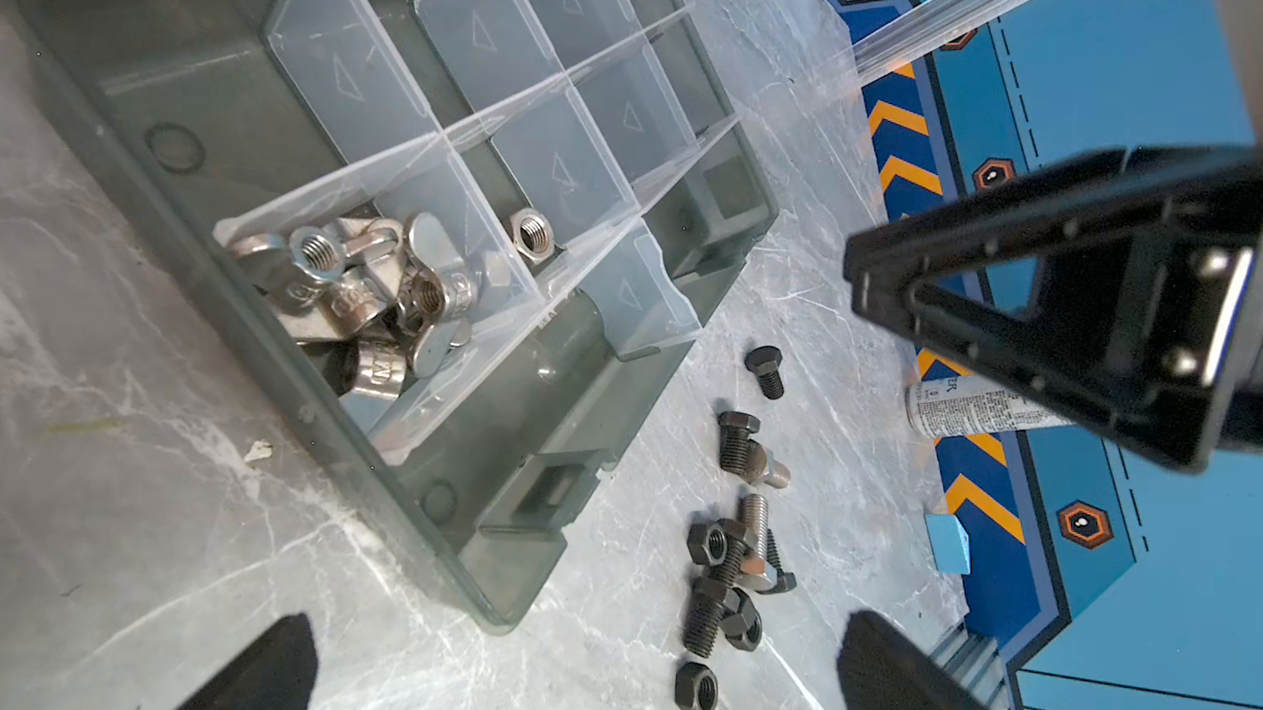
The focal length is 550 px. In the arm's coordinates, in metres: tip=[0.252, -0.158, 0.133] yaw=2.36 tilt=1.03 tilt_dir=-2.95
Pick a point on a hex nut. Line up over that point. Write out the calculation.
Hex nut: pixel (531, 236)
Going straight down, the gripper lands at: (318, 595)
Error right in the picture ≈ 0.073 m
Error up in the picture ≈ 0.142 m
Picture right, in the arm's axes = (cos(yaw), sin(yaw)) = (cos(2.36), sin(2.36)) = (-0.710, 0.704)
Picture up, in the arm's axes = (-sin(yaw), cos(yaw)) = (-0.704, -0.710)
Move = error right * picture right + error up * picture up = 0.073 * (-0.710, 0.704) + 0.142 * (-0.704, -0.710) = (-0.152, -0.049) m
Target = tip + move = (0.252, -0.158) + (-0.152, -0.049) = (0.100, -0.207) m
Length of the move = sqrt((-0.152)^2 + (-0.049)^2) = 0.160 m
Lined up before moving (within 0.02 m)? 0.160 >= 0.02, so no
